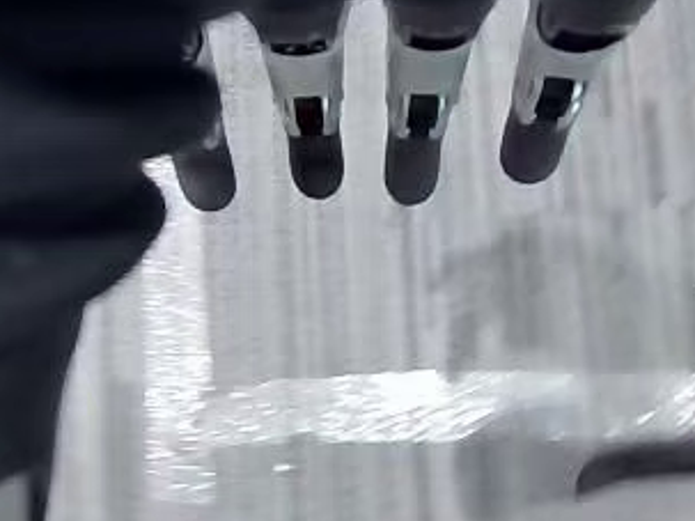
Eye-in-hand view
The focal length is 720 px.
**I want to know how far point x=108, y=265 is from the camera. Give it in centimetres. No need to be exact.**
7 cm

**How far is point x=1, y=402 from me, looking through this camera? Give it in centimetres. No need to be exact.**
7 cm

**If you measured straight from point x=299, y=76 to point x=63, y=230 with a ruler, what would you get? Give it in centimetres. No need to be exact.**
9 cm

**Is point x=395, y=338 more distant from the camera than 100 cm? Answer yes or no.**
No

